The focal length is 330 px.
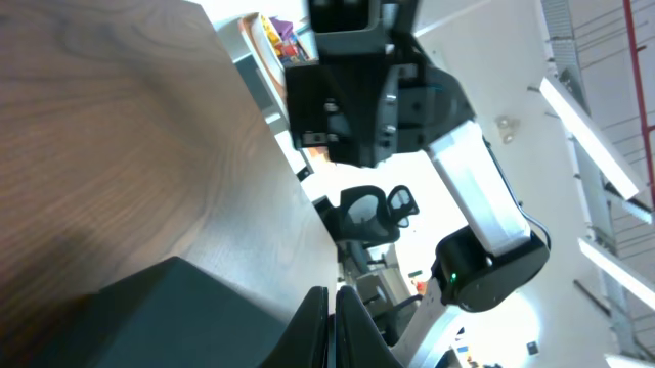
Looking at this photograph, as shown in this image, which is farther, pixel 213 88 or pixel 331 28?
pixel 213 88

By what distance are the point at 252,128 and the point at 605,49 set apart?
382.0 centimetres

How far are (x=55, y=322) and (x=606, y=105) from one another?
430.9 cm

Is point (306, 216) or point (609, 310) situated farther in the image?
point (609, 310)

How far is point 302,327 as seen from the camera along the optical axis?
0.07m

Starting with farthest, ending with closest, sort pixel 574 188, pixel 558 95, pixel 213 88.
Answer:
pixel 574 188 → pixel 558 95 → pixel 213 88

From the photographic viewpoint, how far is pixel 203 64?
2.280ft

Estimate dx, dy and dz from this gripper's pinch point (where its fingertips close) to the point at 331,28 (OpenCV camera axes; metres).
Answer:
(0.001, -0.128, 0.104)

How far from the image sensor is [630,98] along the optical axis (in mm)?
3221

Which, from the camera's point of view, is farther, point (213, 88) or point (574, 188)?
point (574, 188)

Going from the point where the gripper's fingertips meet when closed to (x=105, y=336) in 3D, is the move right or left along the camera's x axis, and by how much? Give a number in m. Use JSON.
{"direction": "left", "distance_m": 0.128}

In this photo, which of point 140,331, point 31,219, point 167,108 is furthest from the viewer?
point 167,108

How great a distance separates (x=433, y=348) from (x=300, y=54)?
3.925 ft

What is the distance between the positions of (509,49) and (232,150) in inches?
156.31

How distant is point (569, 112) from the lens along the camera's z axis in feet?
11.16

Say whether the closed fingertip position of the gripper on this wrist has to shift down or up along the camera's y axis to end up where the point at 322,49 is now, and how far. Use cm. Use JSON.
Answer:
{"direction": "up", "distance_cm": 11.9}

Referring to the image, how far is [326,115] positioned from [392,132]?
0.160 ft

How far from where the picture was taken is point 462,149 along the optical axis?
0.31 m

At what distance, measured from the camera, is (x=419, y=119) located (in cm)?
23.3

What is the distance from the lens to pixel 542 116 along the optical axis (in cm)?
379.4

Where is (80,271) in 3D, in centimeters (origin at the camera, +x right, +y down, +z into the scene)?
(-20.6, 7.2, 27.0)

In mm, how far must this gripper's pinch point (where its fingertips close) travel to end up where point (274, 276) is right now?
542

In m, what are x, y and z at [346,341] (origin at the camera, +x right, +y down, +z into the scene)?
(0.003, 0.030, 0.063)

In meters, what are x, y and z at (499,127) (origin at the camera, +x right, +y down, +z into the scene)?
(1.981, -0.671, 3.865)

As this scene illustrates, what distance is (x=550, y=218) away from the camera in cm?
404.7

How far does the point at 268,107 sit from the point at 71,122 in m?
0.90

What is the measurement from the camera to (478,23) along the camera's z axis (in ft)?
11.84
